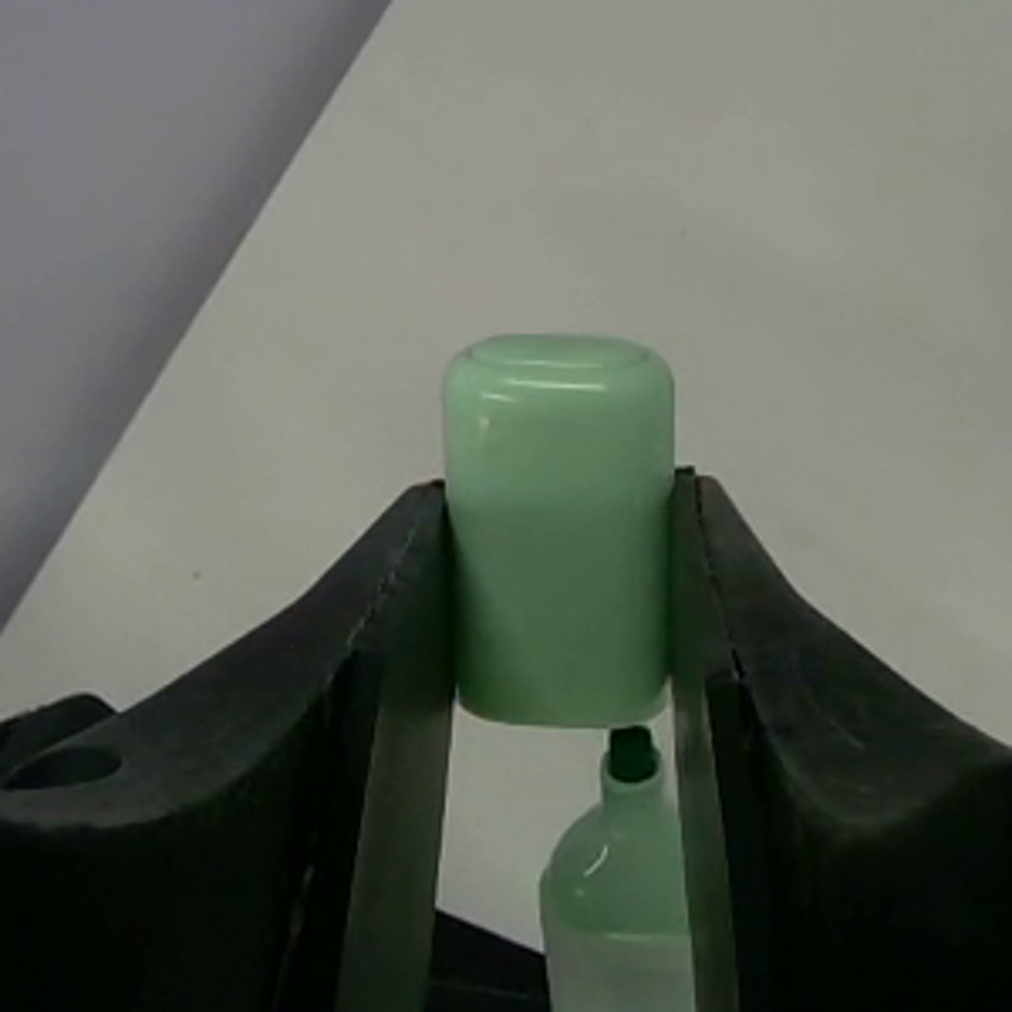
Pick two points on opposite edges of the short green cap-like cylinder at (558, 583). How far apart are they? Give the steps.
True size ~ 4.1 cm
Edge pixels: (558, 335), (558, 726)
Size in the image = 726 - 335 = 391 px
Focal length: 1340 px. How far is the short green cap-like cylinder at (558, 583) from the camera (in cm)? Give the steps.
Distance = focal length * true size / size in the image = 1340 * 4.1 / 391 = 14.1 cm
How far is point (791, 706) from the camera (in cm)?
8.5
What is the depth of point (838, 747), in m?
0.078
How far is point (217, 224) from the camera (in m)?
0.603
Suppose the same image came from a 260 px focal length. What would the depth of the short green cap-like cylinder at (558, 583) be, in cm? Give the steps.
Distance = focal length * true size / size in the image = 260 * 4.1 / 391 = 2.7 cm
